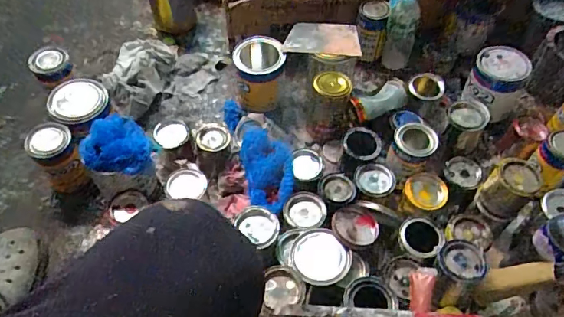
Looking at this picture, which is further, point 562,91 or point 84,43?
point 84,43

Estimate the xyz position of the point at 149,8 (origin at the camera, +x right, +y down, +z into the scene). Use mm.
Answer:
(-320, -363, 1088)

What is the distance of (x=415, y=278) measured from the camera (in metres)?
0.678

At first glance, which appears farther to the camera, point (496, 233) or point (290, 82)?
point (290, 82)

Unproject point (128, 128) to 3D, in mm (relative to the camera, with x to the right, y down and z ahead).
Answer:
(-256, -50, 749)

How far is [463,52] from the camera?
104.3 cm

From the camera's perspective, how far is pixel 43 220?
0.828 m

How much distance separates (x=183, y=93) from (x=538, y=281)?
0.762 meters

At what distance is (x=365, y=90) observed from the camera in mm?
1013

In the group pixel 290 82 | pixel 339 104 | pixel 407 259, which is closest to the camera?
pixel 407 259

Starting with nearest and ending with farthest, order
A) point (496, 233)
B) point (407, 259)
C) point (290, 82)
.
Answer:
point (407, 259)
point (496, 233)
point (290, 82)

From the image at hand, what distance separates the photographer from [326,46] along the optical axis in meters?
0.910

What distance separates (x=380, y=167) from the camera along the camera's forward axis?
81.8cm

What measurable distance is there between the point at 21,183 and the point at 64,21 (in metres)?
0.502

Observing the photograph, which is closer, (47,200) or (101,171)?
(101,171)

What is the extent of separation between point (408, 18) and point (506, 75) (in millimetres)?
219

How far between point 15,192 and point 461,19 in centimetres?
99.5

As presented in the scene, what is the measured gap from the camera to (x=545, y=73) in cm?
95.0

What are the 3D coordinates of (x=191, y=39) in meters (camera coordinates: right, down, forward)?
(-0.231, -0.303, 1.141)

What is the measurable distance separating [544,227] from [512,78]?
0.336 meters

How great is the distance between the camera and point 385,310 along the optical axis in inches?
24.10

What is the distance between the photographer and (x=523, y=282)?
675 mm

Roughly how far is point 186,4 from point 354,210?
746mm
